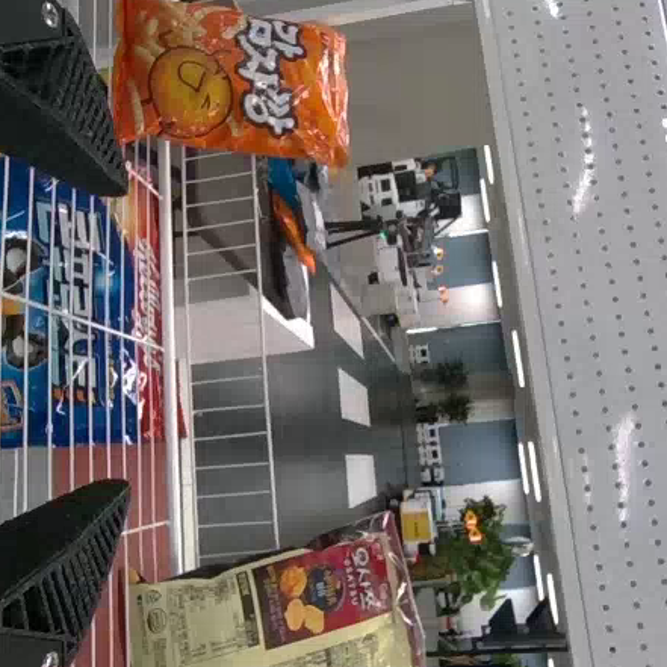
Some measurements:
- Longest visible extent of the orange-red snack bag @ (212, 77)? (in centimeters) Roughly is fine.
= 22
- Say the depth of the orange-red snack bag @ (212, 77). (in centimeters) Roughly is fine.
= 54
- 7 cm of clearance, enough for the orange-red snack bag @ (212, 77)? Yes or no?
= No.
